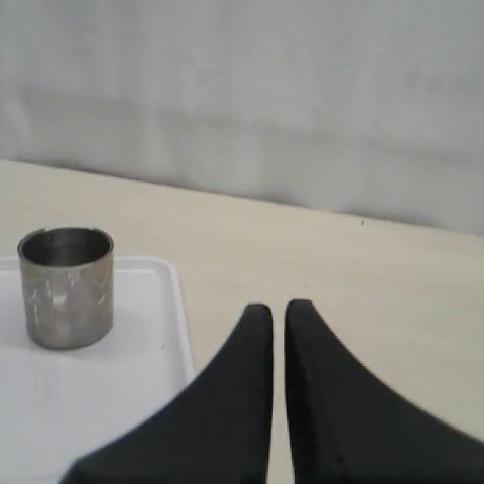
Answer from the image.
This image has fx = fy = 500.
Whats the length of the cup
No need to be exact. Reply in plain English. Measured along its longest side, the cup is about 10 centimetres.
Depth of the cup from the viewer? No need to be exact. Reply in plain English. The cup sits 39 centimetres from the camera.
